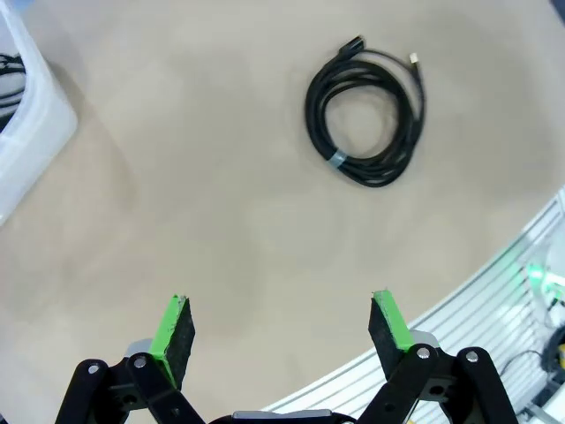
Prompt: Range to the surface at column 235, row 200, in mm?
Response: Around 300 mm

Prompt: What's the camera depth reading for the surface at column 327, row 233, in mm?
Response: Around 312 mm

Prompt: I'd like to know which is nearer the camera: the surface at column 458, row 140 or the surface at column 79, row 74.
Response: The surface at column 79, row 74

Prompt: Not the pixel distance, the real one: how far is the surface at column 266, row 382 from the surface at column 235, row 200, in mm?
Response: Around 194 mm

